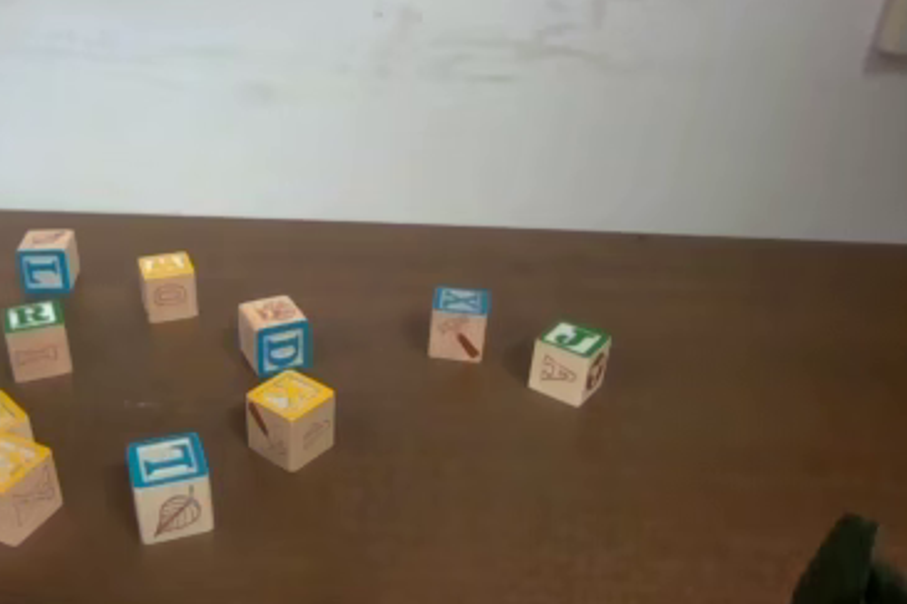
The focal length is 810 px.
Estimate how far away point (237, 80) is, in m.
0.58
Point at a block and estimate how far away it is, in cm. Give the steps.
Location: (170, 466)
Edges: (163, 439), (180, 537)
Apparent size = sqrt((180 - 163)**2 + (537 - 439)**2) = 99 px
Physical size ~ 4.1 cm
Depth = focal length * physical size / apparent size = 810 * 4.1 / 99 = 33.5 cm
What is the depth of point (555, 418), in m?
0.41
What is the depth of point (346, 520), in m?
0.35
